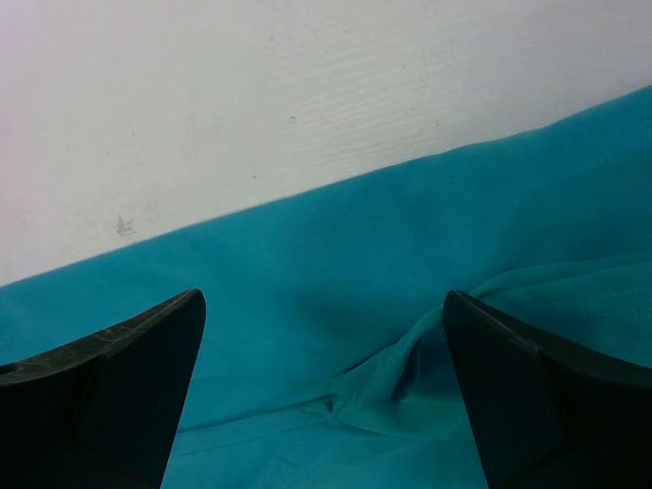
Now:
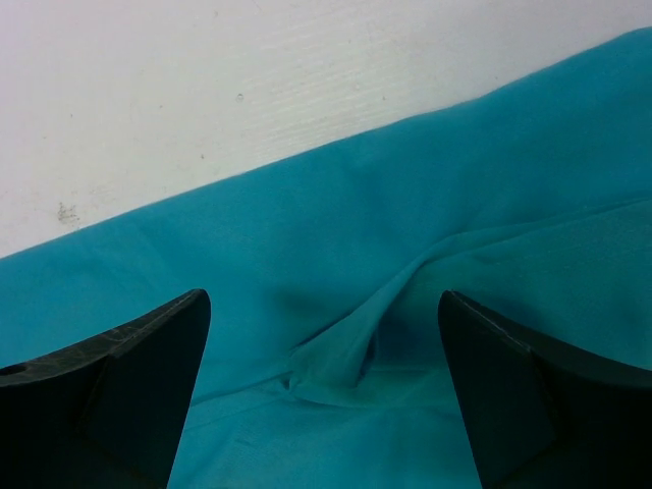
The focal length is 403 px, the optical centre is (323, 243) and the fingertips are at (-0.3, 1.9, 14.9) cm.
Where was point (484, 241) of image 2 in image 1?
[540, 276]
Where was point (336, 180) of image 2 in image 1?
[387, 206]
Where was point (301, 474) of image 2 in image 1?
out of view
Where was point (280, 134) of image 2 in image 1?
[331, 158]
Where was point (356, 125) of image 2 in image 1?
[408, 151]
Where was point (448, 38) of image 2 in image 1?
[507, 65]
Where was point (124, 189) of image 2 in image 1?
[179, 206]
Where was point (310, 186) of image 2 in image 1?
[360, 211]
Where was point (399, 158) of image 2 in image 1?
[453, 186]
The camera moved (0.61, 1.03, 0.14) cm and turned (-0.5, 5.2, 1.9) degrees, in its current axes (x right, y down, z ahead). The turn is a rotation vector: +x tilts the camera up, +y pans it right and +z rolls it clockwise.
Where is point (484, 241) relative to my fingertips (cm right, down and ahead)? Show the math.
Same point in image 1: (540, 276)
Lens distortion: small
With the camera's turn undone = (540, 276) rotated by (0.5, -5.2, -1.9) degrees = (496, 265)
Disparity in y = 265 - 241 = 24 px
Pixels from centre = 265 - 243 = 22 px
Depth = (focal length * move down - pixels from centre * move ahead) / disparity = (403 * 1.03 - 22 * 0.14) / 24 = (415.09 - 3.08) / 24 = 412.01 / 24 = 17.2 cm
Right of the camera = (x - centre x) * depth / focal length = (484 - 323) * 17.2 / 403 = 6.9 cm
Down from the camera = (y - centre y) * depth / focal length = (241 - 243) * 17.2 / 403 = -0.1 cm
Offset = (right, down, depth) - fingertips = (6.9, -0.1, 17.2) - (-0.3, 1.9, 14.9) = (7.2, -2.0, 2.3) cm
Is that point where the fingertips would close? no
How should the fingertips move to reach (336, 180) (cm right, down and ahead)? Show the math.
Same point in image 1: (387, 206)
Lens distortion: small
With the camera's turn undone = (387, 206) rotated by (0.5, -5.2, -1.9) degrees = (349, 201)
Disparity in y = 201 - 180 = 21 px
Pixels from centre = 201 - 243 = -42 px
Depth = (focal length * move down - pixels from centre * move ahead) / disparity = (403 * 1.03 - (-42) * 0.14) / 21 = (415.09 - (-5.88)) / 21 = 420.97 / 21 = 20.0 cm
Right of the camera = (x - centre x) * depth / focal length = (336 - 323) * 20.0 / 403 = 0.6 cm
Down from the camera = (y - centre y) * depth / focal length = (180 - 243) * 20.0 / 403 = -3.1 cm
Offset = (right, down, depth) - fingertips = (0.6, -3.1, 20.0) - (-0.3, 1.9, 14.9) = (0.9, -5.0, 5.1) cm
Is that point where the fingertips would close? no
